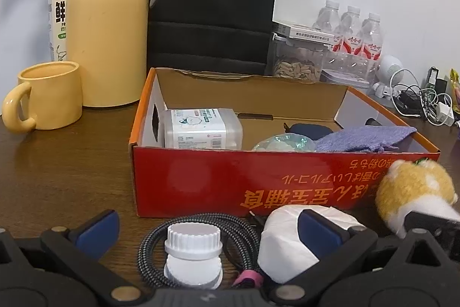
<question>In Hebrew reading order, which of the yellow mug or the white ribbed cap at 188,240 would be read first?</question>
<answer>the white ribbed cap</answer>
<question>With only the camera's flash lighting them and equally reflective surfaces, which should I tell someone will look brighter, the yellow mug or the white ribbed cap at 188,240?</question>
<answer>the white ribbed cap</answer>
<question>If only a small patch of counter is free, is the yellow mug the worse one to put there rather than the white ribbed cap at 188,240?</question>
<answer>yes</answer>
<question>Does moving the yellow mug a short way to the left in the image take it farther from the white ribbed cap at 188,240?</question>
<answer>yes</answer>
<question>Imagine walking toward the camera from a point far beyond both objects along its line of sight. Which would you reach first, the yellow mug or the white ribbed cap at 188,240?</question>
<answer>the yellow mug</answer>
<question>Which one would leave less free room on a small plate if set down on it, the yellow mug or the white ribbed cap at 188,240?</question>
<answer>the yellow mug</answer>
